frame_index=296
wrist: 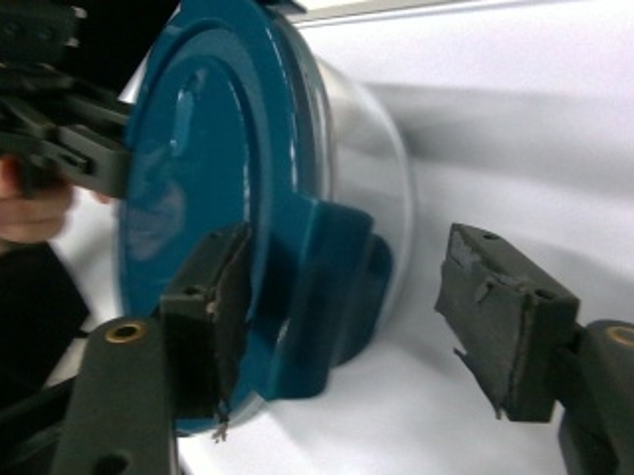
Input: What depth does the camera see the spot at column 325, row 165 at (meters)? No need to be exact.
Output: 0.12
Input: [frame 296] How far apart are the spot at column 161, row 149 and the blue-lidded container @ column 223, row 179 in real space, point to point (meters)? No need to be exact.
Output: 0.05
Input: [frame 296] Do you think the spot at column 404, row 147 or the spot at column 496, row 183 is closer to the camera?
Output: spot at column 496, row 183
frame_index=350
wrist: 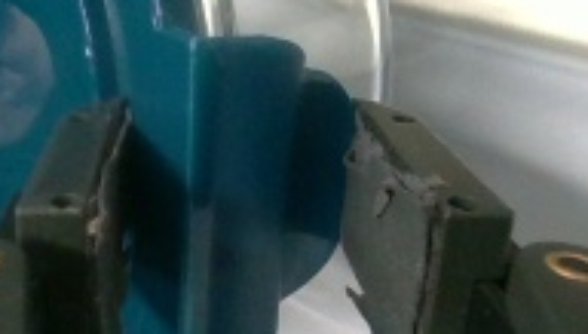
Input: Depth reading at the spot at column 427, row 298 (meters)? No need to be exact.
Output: 0.08
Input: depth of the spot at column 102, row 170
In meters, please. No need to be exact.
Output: 0.08
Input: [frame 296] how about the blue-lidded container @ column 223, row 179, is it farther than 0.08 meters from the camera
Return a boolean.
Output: True
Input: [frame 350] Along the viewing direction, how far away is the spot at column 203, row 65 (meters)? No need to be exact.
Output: 0.08
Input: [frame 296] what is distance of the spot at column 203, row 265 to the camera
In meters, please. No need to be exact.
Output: 0.08
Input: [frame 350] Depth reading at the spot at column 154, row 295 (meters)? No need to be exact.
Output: 0.09
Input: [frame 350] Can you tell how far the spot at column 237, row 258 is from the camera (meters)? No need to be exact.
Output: 0.09
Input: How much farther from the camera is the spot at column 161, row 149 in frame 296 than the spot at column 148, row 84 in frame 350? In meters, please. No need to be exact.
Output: 0.10
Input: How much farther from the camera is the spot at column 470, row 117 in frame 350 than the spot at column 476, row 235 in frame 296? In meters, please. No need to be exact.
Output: 0.13
